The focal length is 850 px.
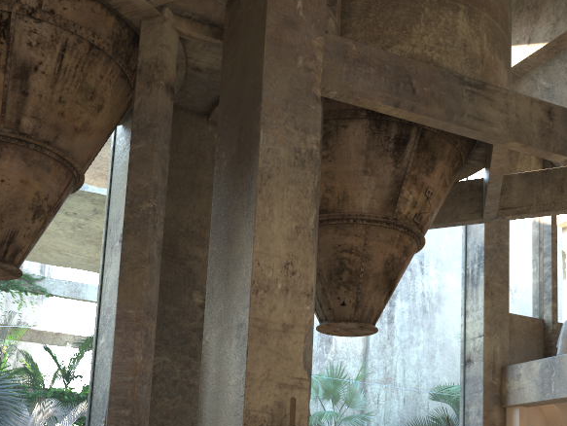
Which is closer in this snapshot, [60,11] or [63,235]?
[60,11]

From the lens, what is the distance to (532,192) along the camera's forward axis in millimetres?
12942

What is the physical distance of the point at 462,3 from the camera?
11.1 metres

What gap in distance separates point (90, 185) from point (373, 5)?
43.8 metres

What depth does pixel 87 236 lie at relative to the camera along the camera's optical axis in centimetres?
5106

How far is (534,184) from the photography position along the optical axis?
12972 mm

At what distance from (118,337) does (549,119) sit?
604 cm

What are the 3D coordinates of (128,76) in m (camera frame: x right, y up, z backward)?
(-1.78, 1.54, -10.12)

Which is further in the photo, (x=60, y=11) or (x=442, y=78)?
(x=442, y=78)

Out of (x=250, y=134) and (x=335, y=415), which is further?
(x=335, y=415)

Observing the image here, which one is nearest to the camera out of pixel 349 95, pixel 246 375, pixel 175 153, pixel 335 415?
pixel 246 375

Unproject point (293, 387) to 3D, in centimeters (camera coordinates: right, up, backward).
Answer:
(9, -152, -741)

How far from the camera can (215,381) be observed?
7.83m

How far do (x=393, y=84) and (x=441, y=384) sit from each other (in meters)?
51.3

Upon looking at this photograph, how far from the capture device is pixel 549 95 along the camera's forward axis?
1632cm

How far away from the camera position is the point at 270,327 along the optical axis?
7492 millimetres

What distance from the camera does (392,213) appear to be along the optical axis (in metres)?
11.1

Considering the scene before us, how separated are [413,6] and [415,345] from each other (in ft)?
156

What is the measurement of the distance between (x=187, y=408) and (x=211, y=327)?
293 centimetres

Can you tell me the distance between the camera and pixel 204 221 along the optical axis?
1149cm

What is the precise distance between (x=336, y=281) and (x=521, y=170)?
7.10 metres

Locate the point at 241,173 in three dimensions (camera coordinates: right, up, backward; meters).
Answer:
(-0.40, 0.36, -8.26)

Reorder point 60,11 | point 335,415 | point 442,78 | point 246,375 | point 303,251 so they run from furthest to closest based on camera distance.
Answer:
point 335,415 → point 442,78 → point 60,11 → point 303,251 → point 246,375
